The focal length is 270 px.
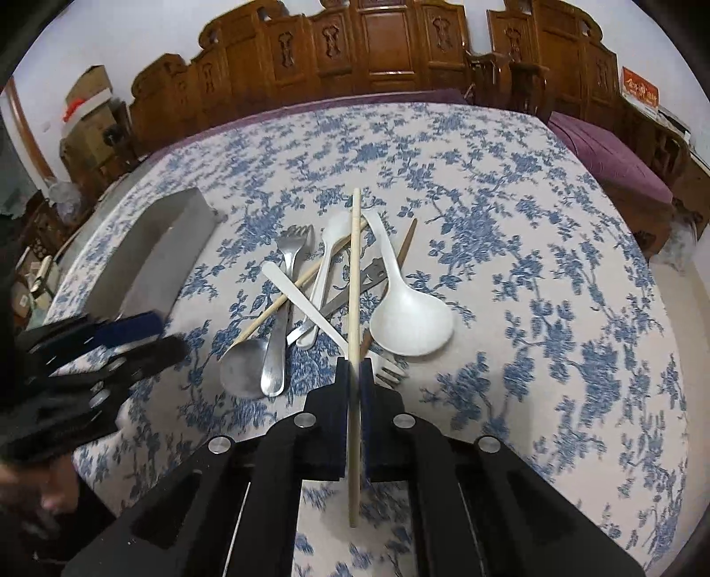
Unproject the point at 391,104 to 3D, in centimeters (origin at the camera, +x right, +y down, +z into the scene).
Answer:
(8.6, -44.2, 50.0)

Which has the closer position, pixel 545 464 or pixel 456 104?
pixel 545 464

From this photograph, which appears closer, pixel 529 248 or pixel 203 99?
pixel 529 248

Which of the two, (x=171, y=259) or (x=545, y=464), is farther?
(x=171, y=259)

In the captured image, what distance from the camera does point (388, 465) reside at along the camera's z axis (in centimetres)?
6.5

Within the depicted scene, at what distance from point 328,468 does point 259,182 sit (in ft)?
1.282

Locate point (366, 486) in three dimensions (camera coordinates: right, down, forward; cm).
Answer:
(0.8, 11.3, 13.7)

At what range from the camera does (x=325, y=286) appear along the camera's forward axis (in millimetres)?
221

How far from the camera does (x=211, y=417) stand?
176mm

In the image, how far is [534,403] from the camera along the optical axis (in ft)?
0.475

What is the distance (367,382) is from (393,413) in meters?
0.021

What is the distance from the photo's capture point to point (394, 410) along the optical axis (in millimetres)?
87

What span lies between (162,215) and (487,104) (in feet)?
2.791

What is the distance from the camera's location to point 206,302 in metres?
0.242

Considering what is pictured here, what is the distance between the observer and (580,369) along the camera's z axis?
14.7 centimetres

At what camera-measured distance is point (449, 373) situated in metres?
0.171

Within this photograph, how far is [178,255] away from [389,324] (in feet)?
0.777

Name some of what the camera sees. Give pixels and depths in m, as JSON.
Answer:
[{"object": "pale chopstick", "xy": [353, 311], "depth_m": 0.143}]
